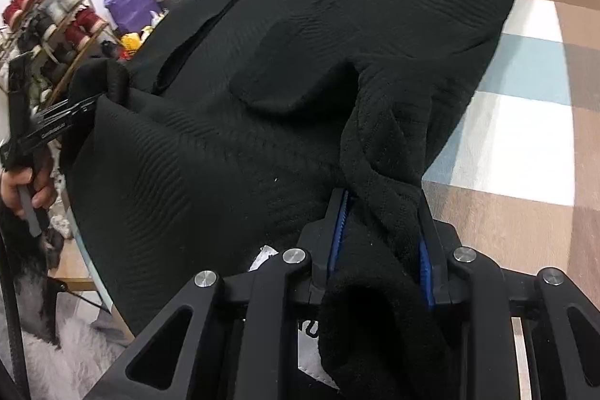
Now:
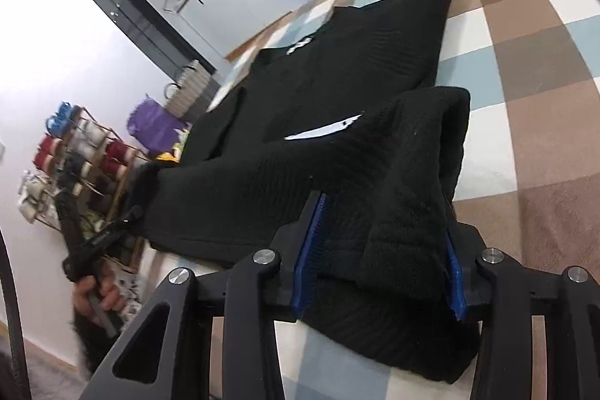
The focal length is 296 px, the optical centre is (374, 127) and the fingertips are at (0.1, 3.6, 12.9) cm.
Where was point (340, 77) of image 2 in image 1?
[376, 4]
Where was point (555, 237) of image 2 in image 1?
[597, 268]
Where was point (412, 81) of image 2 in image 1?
[477, 37]
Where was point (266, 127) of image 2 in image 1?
[269, 29]
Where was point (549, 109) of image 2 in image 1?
out of view
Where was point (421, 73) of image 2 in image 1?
[487, 33]
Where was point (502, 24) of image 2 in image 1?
[574, 27]
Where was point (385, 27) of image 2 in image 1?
out of view
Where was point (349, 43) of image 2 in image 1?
out of view
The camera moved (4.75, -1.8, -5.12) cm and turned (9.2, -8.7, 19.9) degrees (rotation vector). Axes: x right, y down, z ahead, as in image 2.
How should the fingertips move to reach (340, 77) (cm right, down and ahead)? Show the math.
Same point in image 1: (376, 4)
Lens distortion: small
Corrected for the turn = (376, 4) rotated by (-9.2, 8.7, -19.9) degrees = (387, 54)
Parallax in x = 387 − 340 = 47 px
Pixels from centre = 387 − 374 = 13 px
Depth = (focal length × move right − pixels from centre × move ahead) / parallax = (296 × 4.75 − 13 × (-5.12)) / 47 = (1406 − (-66.56)) / 47 = 1472.56 / 47 = 31.3 cm
Right of the camera = (x − centre x) × depth / focal length = (340 − 374) × 31.3 / 296 = -3.6 cm
Down from the camera = (y − centre y) × depth / focal length = (77 − 127) × 31.3 / 296 = -5.3 cm
Offset = (right, down, depth) − fingertips = (-3.6, -5.3, 31.3) − (0.1, 3.6, 12.9) = (-3.7, -8.9, 18.4) cm
Would closing now pinch that exact spot? no
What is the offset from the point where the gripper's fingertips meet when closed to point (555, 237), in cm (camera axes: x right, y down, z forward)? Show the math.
Same point in image 1: (597, 268)
Lens distortion: too large to triangulate
Estimated depth ≈ 12.3 cm
Right of the camera ≈ 9.3 cm
Down from the camera ≈ 5.6 cm
Offset = (right, down, depth) − fingertips = (9.3, 5.6, 12.3) − (0.1, 3.6, 12.9) = (9.2, 2.0, -0.6) cm
Would closing now pinch that exact spot? no
